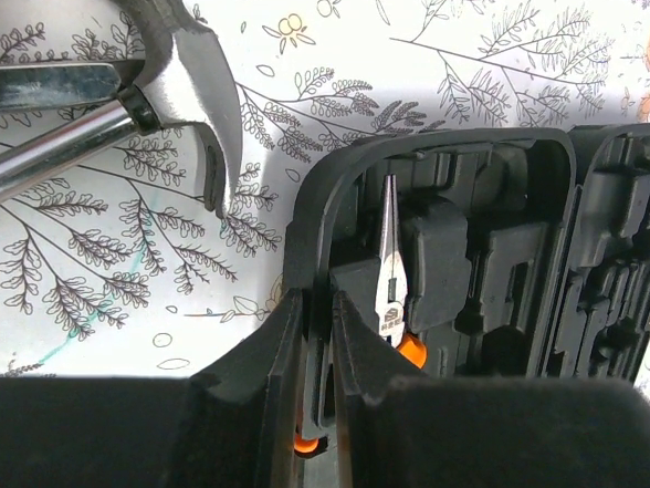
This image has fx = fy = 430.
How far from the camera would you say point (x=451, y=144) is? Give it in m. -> Approximately 0.163 metres.
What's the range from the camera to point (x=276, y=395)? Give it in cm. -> Approximately 6.6 centimetres.
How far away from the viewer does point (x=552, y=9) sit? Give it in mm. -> Approximately 207 millimetres.
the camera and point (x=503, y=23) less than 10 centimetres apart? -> No.
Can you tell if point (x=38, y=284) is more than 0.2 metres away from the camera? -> No.
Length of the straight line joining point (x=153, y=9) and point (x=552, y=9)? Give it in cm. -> Approximately 19.2 centimetres.
